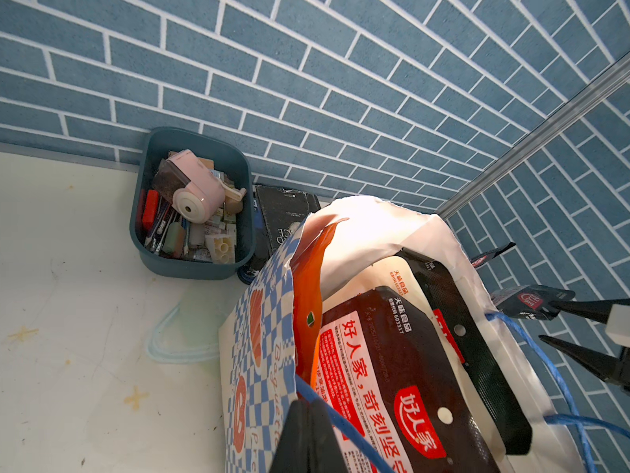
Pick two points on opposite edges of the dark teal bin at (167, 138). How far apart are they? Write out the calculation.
True size ≈ 24.1 cm
Edges: (185, 278), (207, 137)
Apparent size = √((207 - 185)² + (278 - 137)²) = 143 px
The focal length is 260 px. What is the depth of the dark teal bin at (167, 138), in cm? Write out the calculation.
Depth = focal length × true size / apparent size = 260 × 24.1 / 143 = 43.8 cm
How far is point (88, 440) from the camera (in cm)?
27.8
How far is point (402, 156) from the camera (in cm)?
62.3
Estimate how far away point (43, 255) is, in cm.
33.6
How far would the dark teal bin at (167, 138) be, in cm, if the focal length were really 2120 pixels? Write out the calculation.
Depth = focal length × true size / apparent size = 2120 × 24.1 / 143 = 357.3 cm
